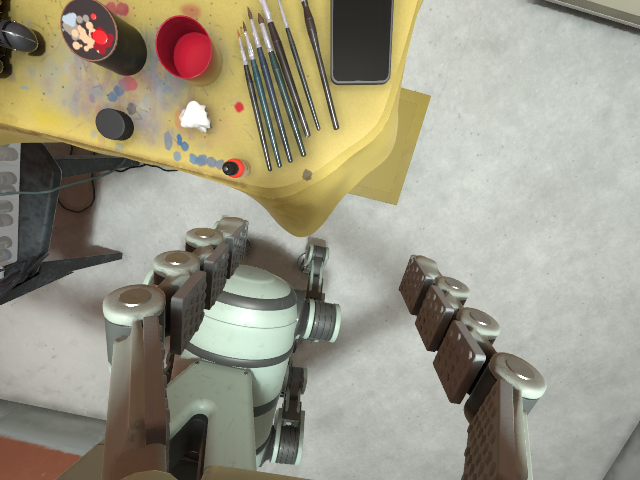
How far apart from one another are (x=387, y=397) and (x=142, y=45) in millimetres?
1431

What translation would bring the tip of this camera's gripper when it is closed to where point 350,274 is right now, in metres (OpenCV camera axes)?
(0.117, 0.122, 1.030)

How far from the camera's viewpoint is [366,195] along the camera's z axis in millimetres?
989

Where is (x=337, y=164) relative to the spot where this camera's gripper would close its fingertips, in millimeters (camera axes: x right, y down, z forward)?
(21, -119, 271)

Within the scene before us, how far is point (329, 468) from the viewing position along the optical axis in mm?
1425

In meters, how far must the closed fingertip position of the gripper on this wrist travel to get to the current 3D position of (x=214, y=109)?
0.342

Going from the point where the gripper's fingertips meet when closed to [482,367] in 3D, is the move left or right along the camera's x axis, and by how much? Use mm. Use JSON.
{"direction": "right", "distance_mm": 51}

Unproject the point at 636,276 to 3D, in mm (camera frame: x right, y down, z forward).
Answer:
(1238, 143, 1173)

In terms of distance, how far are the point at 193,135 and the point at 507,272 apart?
1.216m

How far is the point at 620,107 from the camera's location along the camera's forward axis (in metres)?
1.021

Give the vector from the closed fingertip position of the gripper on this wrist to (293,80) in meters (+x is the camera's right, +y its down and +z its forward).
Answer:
(-0.037, -0.217, 0.233)

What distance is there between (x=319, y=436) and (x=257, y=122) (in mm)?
1446

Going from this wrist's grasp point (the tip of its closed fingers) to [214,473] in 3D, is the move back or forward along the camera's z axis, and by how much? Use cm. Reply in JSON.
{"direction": "back", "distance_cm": 10.7}

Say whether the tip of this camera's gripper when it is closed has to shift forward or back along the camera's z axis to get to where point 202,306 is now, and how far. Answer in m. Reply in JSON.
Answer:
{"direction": "back", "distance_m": 0.043}

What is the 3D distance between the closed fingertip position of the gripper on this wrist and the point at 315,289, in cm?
75.1

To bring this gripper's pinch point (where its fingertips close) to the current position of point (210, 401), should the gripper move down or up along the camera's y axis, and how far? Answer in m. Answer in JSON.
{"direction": "down", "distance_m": 0.262}

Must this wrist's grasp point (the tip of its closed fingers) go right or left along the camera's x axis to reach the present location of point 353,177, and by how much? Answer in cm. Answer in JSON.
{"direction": "right", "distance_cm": 5.2}

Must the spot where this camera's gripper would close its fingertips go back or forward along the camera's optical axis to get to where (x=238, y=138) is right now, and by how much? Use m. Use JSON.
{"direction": "forward", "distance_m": 0.258}

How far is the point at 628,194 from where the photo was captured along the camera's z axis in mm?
1094

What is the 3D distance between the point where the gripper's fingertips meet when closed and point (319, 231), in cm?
98.9
